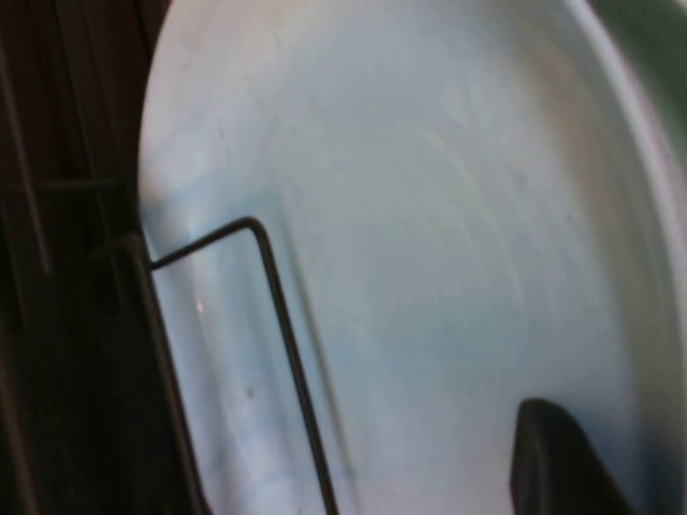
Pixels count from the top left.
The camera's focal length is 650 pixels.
> Please compute the straight-line distance between point (x=546, y=407) and point (x=622, y=454). Give it in cm.
1.5 cm
> Give me the range from the camera to point (x=546, y=407). Give it in cm.
10.8 cm
> How big is the depth gap between point (x=511, y=452) and point (x=677, y=494) in cm?
2.3 cm
> Compared with point (x=86, y=103), is point (x=628, y=465) farther from the camera?
no
